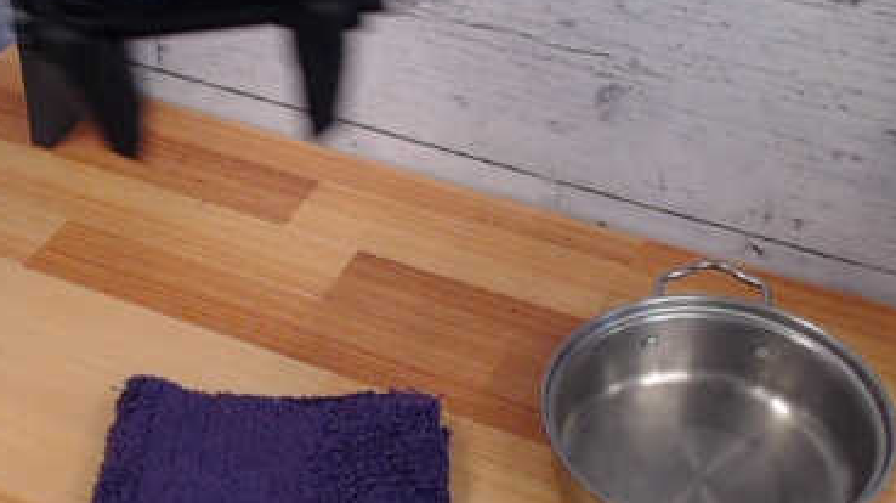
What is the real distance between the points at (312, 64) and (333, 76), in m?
0.008
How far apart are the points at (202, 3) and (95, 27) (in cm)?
2.9
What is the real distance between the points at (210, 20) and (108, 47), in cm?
2.9
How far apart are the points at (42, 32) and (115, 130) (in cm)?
3.5
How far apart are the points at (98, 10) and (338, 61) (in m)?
0.066
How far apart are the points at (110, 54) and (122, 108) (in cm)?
1.7
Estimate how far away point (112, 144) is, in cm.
42.6
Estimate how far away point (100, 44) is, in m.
0.393
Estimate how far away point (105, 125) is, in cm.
41.8
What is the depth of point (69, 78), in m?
0.402
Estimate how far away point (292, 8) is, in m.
0.391
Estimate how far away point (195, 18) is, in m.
0.400
